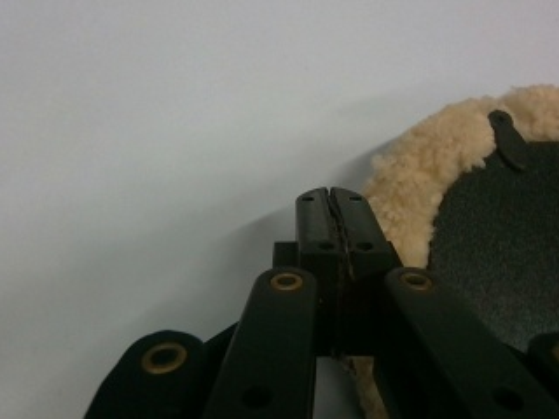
Q: What is the direct line distance between point 458,205 and point 362,119? Report lengths in m.
A: approx. 0.052 m
Q: Please identify which of point 402,42 and point 56,360 is nearest the camera.
A: point 56,360
Q: How far away from the viewer does point 458,205 sit? Report lengths in m.
A: approx. 0.112 m
